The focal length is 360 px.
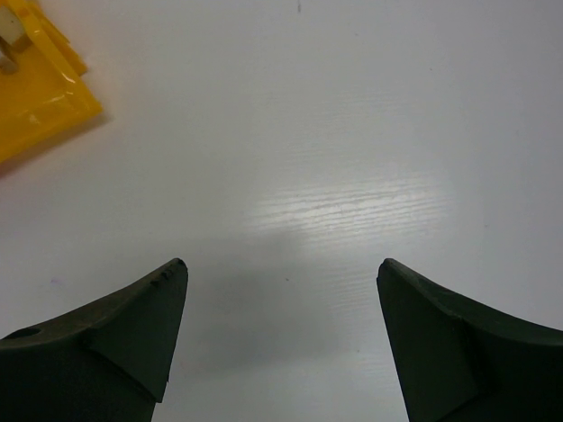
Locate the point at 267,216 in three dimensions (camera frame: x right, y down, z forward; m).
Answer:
(-0.011, 0.005, 0.303)

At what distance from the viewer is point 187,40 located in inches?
12.42

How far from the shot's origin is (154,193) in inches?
12.01

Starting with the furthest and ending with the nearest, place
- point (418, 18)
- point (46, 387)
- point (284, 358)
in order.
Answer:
1. point (418, 18)
2. point (284, 358)
3. point (46, 387)

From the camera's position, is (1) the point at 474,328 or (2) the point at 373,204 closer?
(1) the point at 474,328

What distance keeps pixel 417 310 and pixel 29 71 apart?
1.232 feet

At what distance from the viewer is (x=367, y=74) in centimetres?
31.2

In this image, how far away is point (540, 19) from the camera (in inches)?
12.40

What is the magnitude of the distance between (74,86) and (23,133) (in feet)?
0.182

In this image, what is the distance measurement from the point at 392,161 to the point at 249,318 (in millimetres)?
181

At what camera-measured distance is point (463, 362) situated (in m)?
0.077

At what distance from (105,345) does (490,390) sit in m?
0.082

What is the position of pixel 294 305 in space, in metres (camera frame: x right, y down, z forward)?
(0.011, 0.080, 0.298)

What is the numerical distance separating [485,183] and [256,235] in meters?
0.204

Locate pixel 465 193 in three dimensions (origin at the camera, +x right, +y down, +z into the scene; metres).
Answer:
(0.159, -0.015, 0.303)

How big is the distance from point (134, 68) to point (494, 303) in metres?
0.375

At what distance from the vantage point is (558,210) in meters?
0.302

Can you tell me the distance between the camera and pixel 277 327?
0.974ft

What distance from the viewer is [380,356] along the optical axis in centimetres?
29.5

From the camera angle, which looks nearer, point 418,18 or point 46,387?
point 46,387

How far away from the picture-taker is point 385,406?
0.292 m

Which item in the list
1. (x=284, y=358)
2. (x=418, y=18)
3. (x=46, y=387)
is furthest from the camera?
(x=418, y=18)
